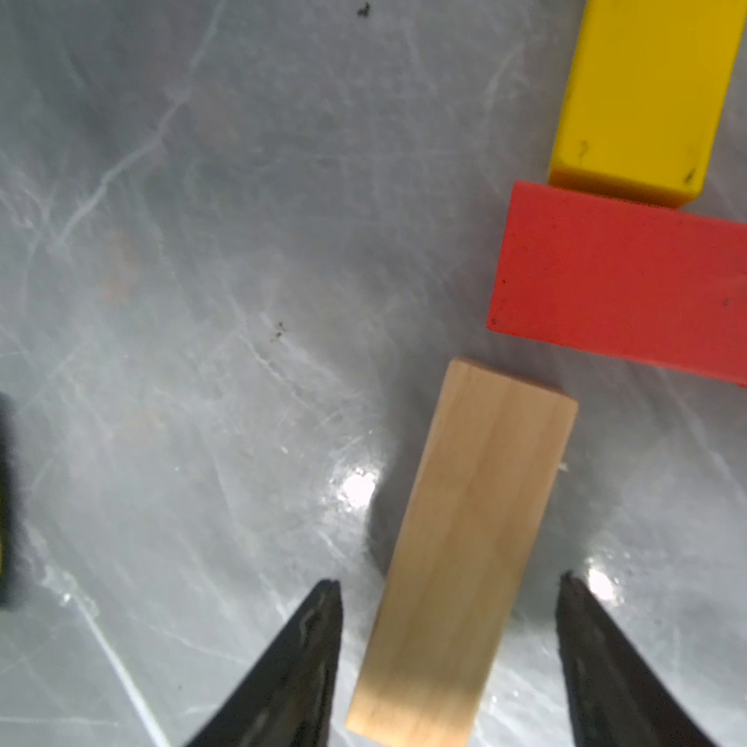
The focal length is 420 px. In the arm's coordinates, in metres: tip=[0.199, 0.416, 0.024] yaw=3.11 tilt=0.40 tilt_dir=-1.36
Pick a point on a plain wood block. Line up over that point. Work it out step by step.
Plain wood block: pixel (503, 421)
Where the gripper would land: (433, 605)
Error right in the image ~ 0.015 m
Error up in the image ~ 0.040 m
Image right, in the arm's axes = (cos(yaw), sin(yaw)) = (cos(3.11), sin(3.11)) = (-1.000, 0.032)
Image up, in the arm's axes = (-sin(yaw), cos(yaw)) = (-0.032, -1.000)
Move = error right * image right + error up * image up = 0.015 * (-1.000, 0.032) + 0.040 * (-0.032, -1.000) = (-0.016, -0.040) m
New position = tip + move = (0.199, 0.416) + (-0.016, -0.040) = (0.183, 0.376) m
Distance to move = sqrt((-0.016)**2 + (-0.040)**2) = 0.043 m
Already lined up (within 0.02 m)? 0.043 >= 0.02, so no
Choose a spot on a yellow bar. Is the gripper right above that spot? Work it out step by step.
Yellow bar: pixel (657, 50)
Where the gripper would land: (433, 605)
Error right in the image ~ 0.043 m
Error up in the image ~ 0.109 m
Image right, in the arm's axes = (cos(yaw), sin(yaw)) = (cos(3.11), sin(3.11)) = (-1.000, 0.032)
Image up, in the arm's axes = (-sin(yaw), cos(yaw)) = (-0.032, -1.000)
Move = error right * image right + error up * image up = 0.043 * (-1.000, 0.032) + 0.109 * (-0.032, -1.000) = (-0.046, -0.108) m
New position = tip + move = (0.199, 0.416) + (-0.046, -0.108) = (0.153, 0.308) m
Distance to move = sqrt((-0.046)**2 + (-0.108)**2) = 0.117 m
Lined up (within 0.02 m)? 0.117 >= 0.02, so no
